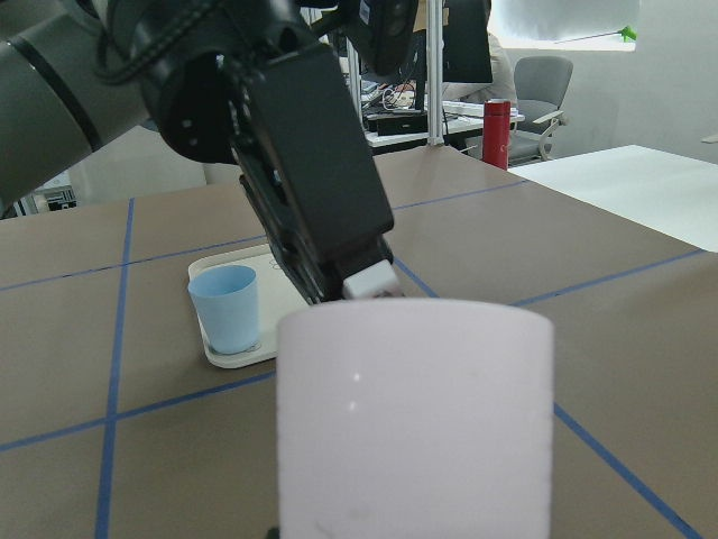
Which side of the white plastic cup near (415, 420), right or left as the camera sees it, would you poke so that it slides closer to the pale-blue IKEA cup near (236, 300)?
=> Right.
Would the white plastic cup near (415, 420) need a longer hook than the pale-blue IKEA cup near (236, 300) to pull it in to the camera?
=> No.
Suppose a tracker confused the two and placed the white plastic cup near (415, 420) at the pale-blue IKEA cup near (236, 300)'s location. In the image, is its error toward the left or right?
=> Left.
